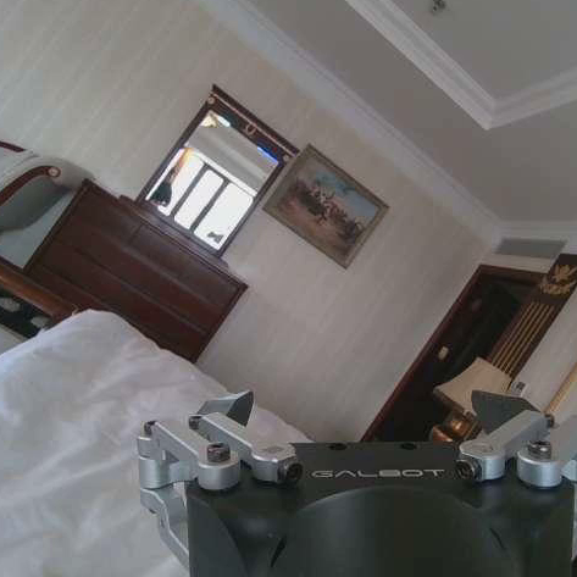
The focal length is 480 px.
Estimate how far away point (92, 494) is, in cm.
71.4
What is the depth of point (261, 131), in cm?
336.2
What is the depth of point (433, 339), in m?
3.867
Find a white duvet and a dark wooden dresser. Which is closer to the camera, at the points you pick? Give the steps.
White duvet: pixel (44, 423), depth ≈ 80.4 cm
Dark wooden dresser: pixel (111, 259), depth ≈ 288.4 cm
Compare the depths: 80.4 < 288.4
Answer: white duvet
